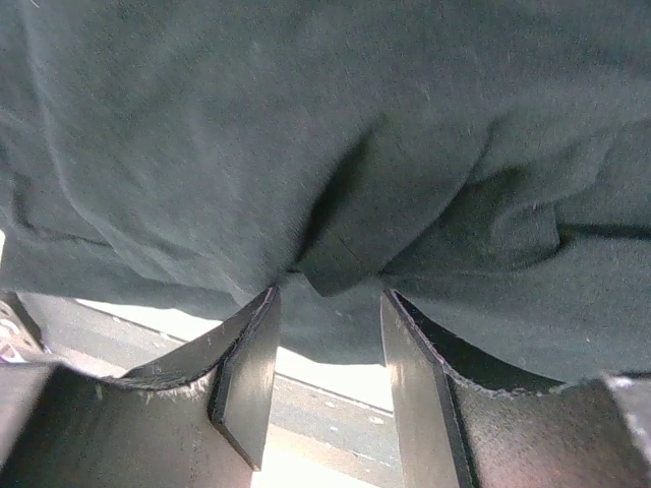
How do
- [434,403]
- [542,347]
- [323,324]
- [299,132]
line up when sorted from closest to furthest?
[434,403], [299,132], [542,347], [323,324]

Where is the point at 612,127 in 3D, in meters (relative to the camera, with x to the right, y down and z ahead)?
(0.071, -0.031, 0.101)

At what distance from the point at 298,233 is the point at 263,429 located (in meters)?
0.061

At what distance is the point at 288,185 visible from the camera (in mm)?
122

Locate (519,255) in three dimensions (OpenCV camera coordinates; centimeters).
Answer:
(6.0, 0.2, 12.9)

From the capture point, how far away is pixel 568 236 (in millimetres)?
122

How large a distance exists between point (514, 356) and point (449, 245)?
0.068 metres

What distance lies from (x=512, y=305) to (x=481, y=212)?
0.046m

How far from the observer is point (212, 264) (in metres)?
0.164

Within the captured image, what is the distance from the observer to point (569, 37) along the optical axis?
92 mm

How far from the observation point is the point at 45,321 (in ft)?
0.971

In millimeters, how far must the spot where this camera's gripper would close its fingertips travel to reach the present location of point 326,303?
22

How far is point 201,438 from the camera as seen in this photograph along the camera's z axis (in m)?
0.063

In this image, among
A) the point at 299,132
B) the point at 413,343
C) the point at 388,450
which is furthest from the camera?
the point at 388,450

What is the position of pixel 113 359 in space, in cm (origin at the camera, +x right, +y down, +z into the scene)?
(-16.8, 8.3, 30.3)

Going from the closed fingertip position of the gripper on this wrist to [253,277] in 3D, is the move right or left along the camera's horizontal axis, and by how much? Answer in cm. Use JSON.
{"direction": "left", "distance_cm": 2.8}

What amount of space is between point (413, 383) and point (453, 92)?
0.246ft

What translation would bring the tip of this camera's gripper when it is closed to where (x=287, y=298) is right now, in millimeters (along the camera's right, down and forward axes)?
(-19, 3, 24)

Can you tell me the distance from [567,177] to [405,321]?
6.0cm

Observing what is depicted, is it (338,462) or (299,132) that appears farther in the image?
(338,462)

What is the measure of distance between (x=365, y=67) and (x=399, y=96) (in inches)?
0.46

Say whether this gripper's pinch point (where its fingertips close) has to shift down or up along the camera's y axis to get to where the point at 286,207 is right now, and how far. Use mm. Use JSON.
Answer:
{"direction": "up", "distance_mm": 31}

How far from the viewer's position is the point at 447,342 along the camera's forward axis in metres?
0.094

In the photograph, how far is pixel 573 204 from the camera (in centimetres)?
11.7

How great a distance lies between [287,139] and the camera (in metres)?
0.118

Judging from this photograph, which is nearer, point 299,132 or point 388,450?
point 299,132
